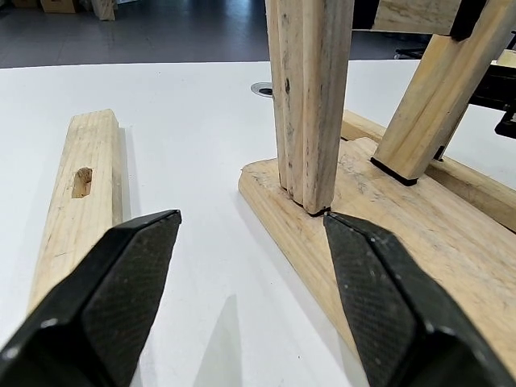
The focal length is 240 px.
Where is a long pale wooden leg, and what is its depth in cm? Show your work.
Location: (452, 68)
Endpoints: (418, 67), (469, 97)
Apparent span = √((469 − 418)² + (97 − 67)²) = 59 px
Actual span ≈ 3.8 cm
Depth = focal length × actual span / apparent span = 240 × 3.8 / 59 = 15.5 cm
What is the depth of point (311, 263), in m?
0.140
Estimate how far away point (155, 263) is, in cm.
7.9
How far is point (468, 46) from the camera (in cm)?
14.2
